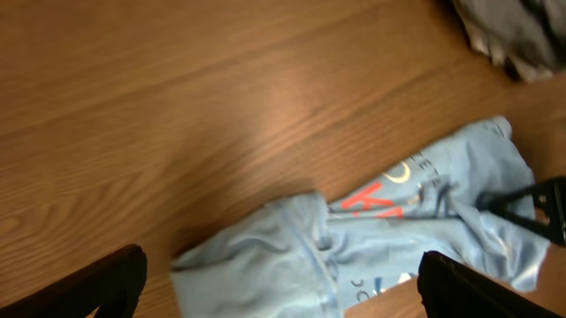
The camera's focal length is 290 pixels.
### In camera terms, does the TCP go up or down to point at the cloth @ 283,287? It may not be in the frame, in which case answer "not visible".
down

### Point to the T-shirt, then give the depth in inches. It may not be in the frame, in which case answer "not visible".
371,238, 13.7 inches

